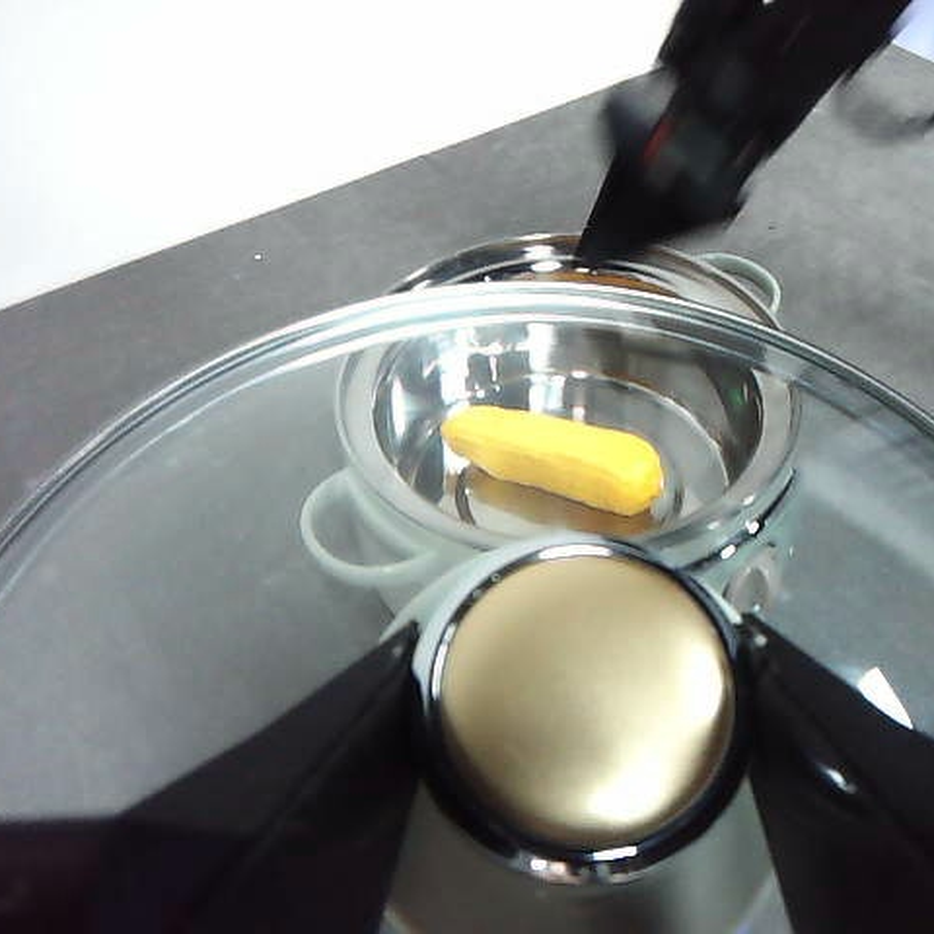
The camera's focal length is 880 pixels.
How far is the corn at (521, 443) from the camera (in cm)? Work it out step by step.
Actual span ≈ 11.4 cm
Opposite edges: (445, 422), (662, 484)
Span in pixels = √((662 − 445)² + (484 − 422)²) = 226 px
Distance from the camera = focal length × actual span / span in pixels = 880 × 11.4 / 226 = 44.4 cm
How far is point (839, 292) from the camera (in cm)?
72.1
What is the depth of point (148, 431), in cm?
22.1
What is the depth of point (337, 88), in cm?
75.6
